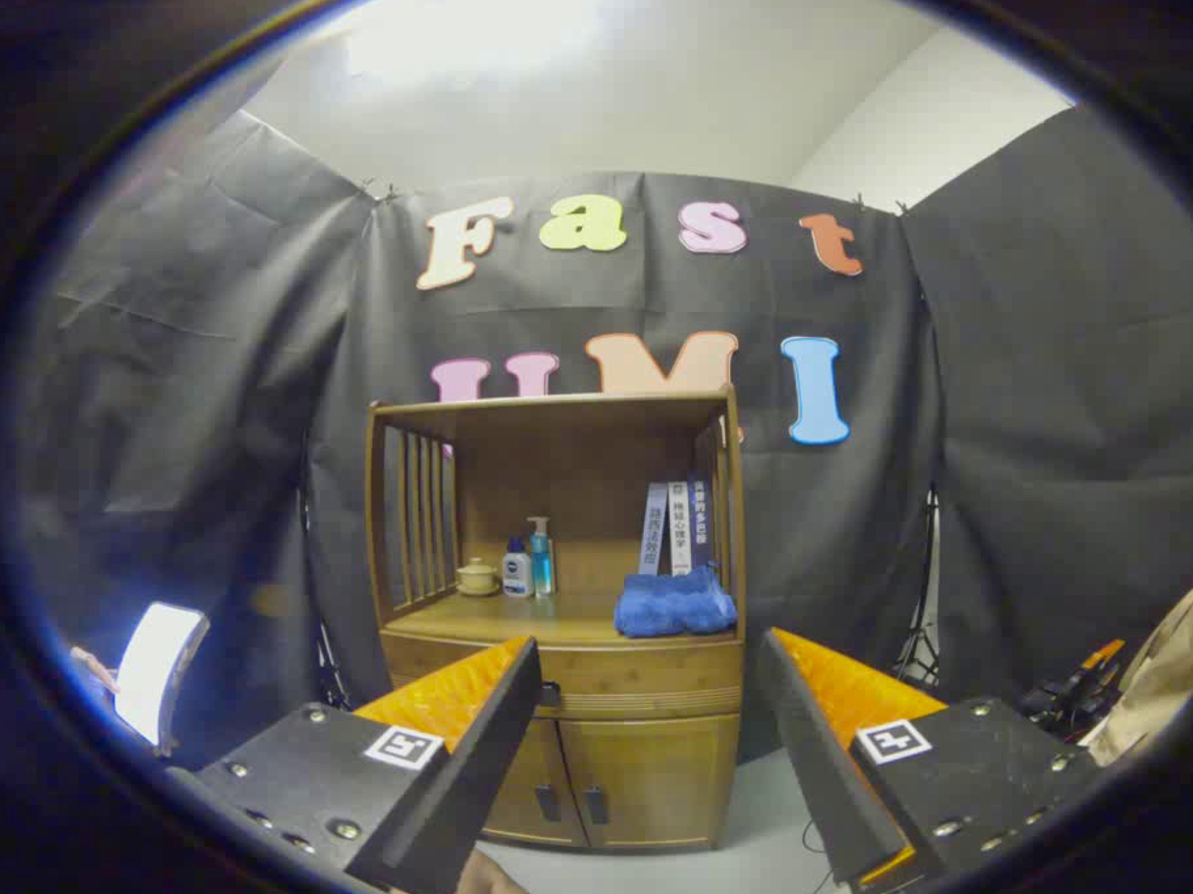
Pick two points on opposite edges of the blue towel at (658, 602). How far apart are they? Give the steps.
Real size ≈ 16.3 cm
Edges: (617, 605), (730, 598)
Apparent size = sqrt((730 - 617)^2 + (605 - 598)^2) = 113 px
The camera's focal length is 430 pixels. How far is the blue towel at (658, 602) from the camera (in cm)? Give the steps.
Depth = focal length * real size / apparent size = 430 * 16.3 / 113 = 62.0 cm
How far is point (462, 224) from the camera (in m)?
0.921
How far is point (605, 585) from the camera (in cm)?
91.3
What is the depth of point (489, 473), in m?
0.907
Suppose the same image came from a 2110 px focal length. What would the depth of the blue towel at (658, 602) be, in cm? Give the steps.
Depth = focal length * real size / apparent size = 2110 * 16.3 / 113 = 304.4 cm
